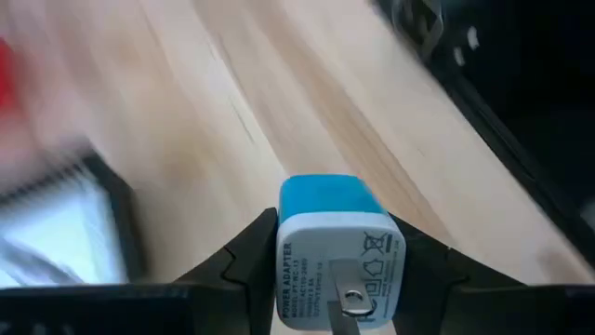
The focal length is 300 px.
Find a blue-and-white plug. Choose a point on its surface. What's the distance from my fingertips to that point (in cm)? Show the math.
Where the fingertips would meet: pixel (328, 223), depth ≈ 11.0 cm
Blue-and-white plug: pixel (339, 236), depth ≈ 7.1 cm
Ahead = object depth - fingertip depth = 7.1 - 11.0 = -3.9 cm
Right of the fingertips ≈ -0.1 cm
Down from the fingertips ≈ -0.4 cm
Straight-line distance = sqrt(ahead^2 + right^2 + down^2) = sqrt((-3.9)^2 + (-0.1)^2 + (-0.4)^2) = 3.9 cm
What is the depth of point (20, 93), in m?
0.278
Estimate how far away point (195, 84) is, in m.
0.264
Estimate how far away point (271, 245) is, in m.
0.078
